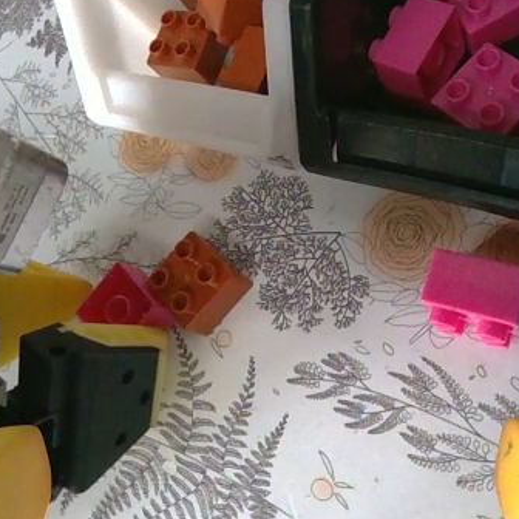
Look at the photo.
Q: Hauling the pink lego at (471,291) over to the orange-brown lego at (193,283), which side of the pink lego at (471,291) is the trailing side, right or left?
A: right
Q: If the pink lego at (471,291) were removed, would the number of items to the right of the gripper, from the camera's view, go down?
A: yes
